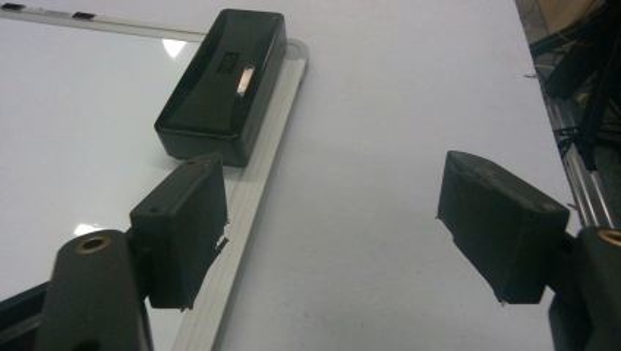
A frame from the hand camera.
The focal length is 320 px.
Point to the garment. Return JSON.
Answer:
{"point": null}
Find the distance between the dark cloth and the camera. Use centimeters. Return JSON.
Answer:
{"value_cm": null}
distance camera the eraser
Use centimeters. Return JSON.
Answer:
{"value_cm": 19.3}
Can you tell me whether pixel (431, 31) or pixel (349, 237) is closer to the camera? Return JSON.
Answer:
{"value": "pixel (349, 237)"}
